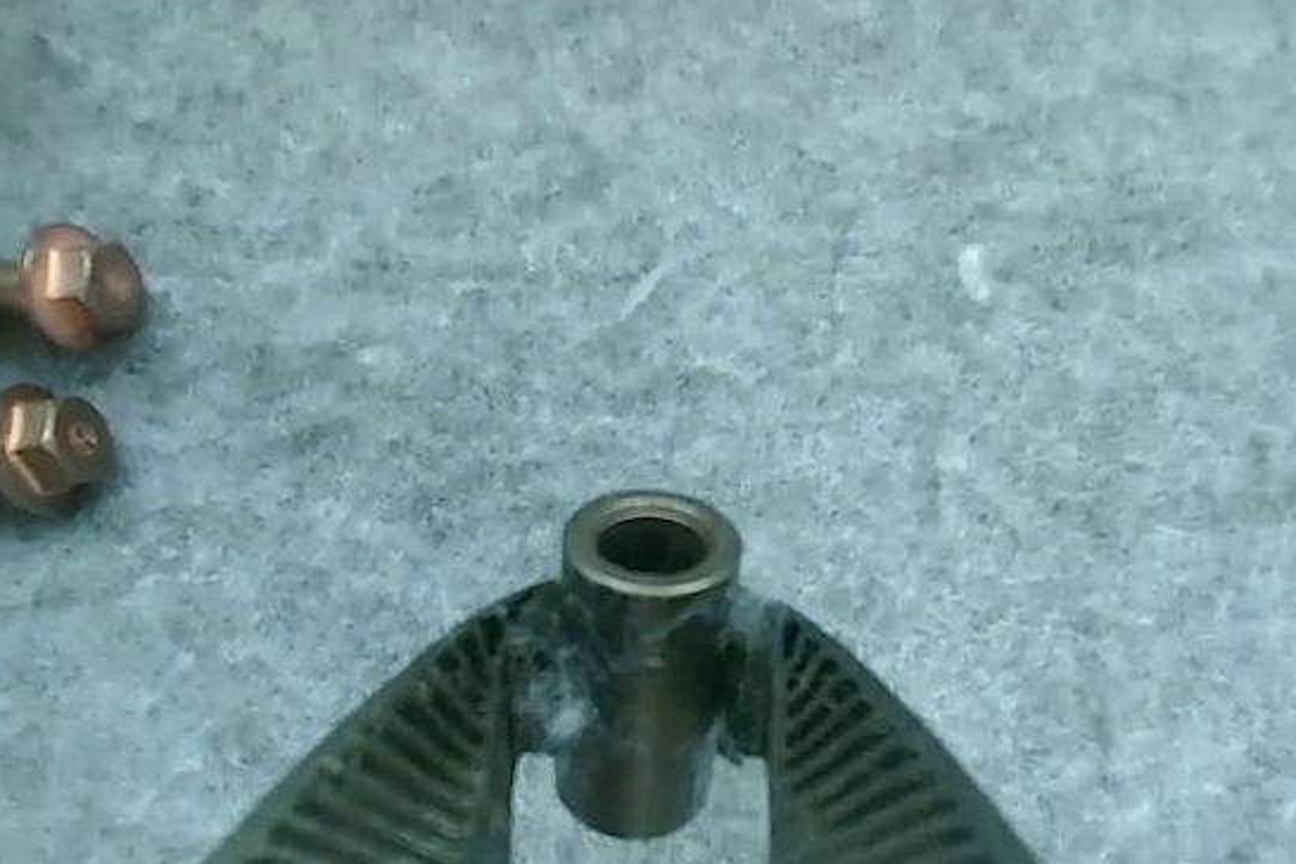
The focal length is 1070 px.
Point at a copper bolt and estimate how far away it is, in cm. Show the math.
Pixel: (41, 449)
Edges: (12, 503), (23, 385)
Span in the image = √((23 - 12)² + (503 - 385)²) = 119 px
Physical span ≈ 1.8 cm
Distance from the camera = focal length × physical span / span in the image = 1070 × 1.8 / 119 = 16.2 cm
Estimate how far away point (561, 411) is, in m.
0.17
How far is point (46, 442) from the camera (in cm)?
16.4
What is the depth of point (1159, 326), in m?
0.17
